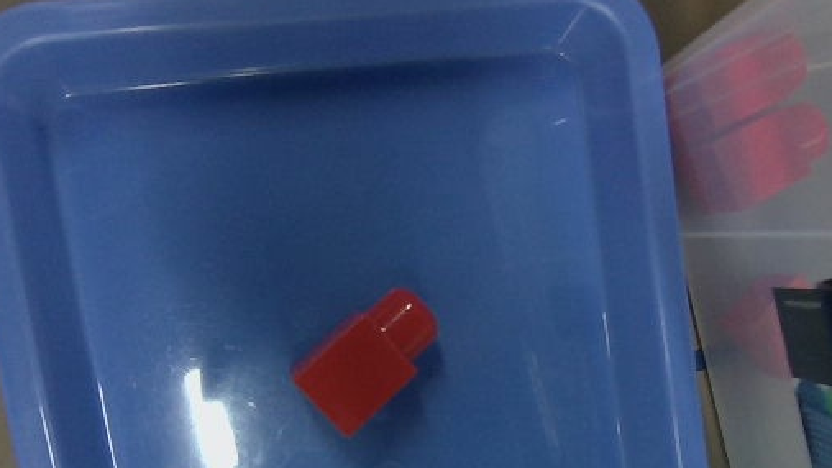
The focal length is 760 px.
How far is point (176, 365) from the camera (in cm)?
29.0
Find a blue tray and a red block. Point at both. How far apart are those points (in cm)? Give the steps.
Blue tray: pixel (48, 450), depth ≈ 25.6 cm
Red block: pixel (368, 363), depth ≈ 28.1 cm
Difference in the image plane ≈ 11.0 cm
Depth difference = 28.1 − 25.6 = 2.5 cm
Distance = √(difference in the image plane² + depth difference²) = √(11.0² + 2.5²) = 11.3 cm
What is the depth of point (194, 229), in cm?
28.7
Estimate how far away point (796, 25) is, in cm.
21.3
